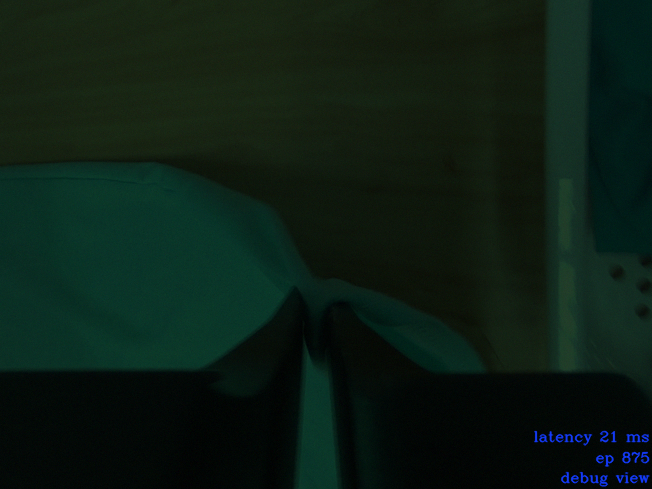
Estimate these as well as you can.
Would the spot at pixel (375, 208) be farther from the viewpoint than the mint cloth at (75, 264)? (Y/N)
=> N
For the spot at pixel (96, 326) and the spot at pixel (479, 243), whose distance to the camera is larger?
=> the spot at pixel (96, 326)
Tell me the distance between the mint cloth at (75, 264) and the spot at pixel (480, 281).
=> about 9.9 inches
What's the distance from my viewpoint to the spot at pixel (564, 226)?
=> about 5.0 inches
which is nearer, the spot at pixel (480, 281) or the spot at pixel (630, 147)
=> the spot at pixel (630, 147)
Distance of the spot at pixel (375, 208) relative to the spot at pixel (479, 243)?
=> about 2.1 inches
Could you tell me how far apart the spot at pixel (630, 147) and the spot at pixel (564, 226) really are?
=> about 1.5 inches
